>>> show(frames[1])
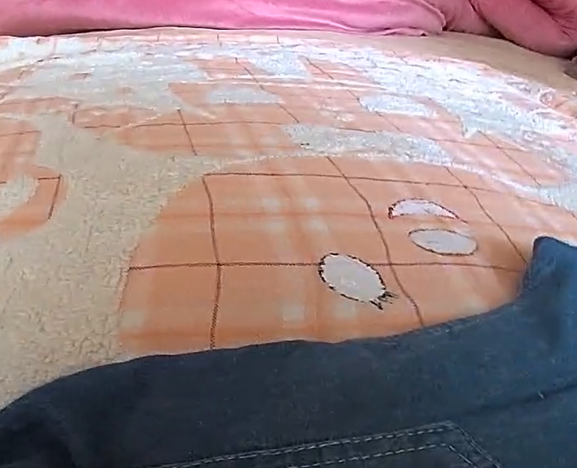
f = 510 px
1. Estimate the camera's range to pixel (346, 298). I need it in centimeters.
19.3 cm
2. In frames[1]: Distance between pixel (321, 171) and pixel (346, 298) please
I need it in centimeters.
11.3 cm
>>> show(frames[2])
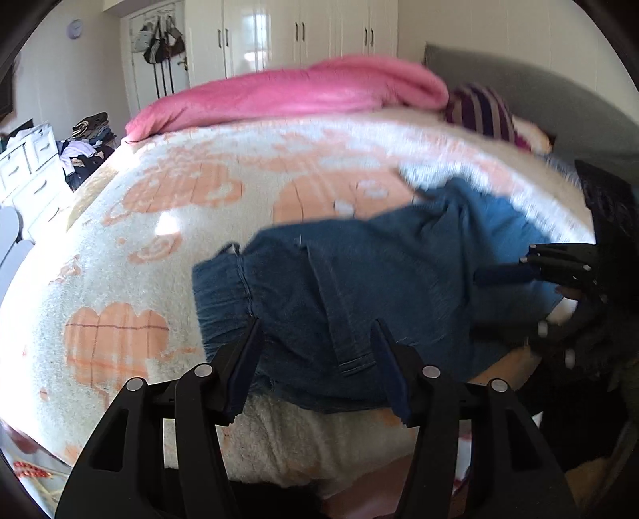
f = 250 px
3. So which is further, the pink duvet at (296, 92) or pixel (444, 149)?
the pink duvet at (296, 92)
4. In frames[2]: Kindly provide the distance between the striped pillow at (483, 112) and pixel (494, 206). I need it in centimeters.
96.5 cm
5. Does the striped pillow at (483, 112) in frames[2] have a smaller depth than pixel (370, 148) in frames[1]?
no
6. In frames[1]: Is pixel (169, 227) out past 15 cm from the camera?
yes
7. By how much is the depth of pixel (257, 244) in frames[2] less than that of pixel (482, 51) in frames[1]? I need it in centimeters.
75.6 cm
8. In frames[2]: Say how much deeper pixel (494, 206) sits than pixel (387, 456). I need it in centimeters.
18.0 cm
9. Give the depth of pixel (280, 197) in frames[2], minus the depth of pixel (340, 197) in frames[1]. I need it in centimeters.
5.5 cm
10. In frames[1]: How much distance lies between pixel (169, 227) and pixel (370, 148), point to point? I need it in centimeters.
15.8 cm
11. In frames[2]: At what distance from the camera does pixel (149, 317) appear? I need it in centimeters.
17.2 cm
